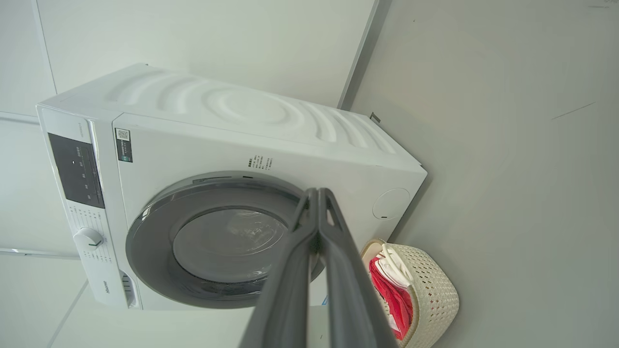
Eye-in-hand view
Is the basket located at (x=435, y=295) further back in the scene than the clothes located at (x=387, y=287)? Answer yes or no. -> No.
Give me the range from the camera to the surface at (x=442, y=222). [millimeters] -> 578 millimeters.
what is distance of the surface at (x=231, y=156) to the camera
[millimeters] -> 472 millimeters.
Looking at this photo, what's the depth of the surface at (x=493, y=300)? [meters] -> 0.433 meters.
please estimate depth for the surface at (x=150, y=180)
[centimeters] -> 45.7 centimeters.
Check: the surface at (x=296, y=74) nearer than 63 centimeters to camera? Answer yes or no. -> No.
